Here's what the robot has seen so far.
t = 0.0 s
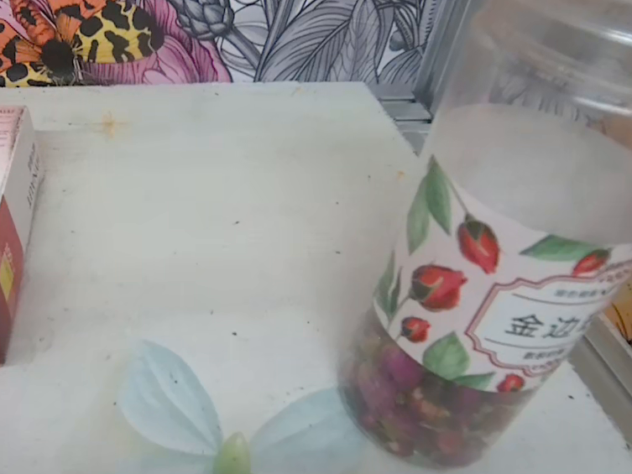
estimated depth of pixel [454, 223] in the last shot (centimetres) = 17.4
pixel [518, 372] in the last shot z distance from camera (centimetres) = 19.9
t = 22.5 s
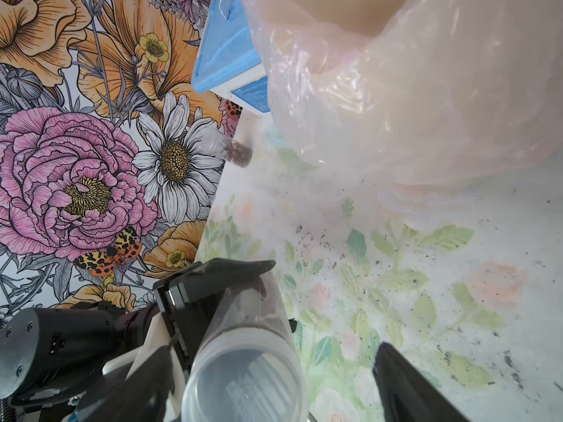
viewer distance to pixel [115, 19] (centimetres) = 51.2
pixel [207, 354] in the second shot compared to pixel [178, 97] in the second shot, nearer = pixel [207, 354] in the second shot
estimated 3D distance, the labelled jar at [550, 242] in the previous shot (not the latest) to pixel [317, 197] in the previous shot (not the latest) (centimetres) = 19.2
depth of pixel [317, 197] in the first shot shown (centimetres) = 34.7
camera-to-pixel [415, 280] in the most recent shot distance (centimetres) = 31.1
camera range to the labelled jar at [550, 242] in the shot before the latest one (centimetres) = 16.6
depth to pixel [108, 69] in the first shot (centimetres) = 42.2
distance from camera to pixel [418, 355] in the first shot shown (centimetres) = 20.2
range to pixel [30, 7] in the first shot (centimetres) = 37.5
